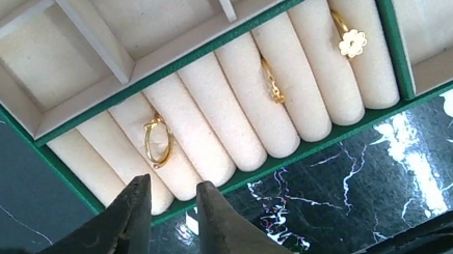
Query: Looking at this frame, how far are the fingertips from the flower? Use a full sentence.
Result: Measured at the fingertips, my distance to the flower is 8.5 centimeters.
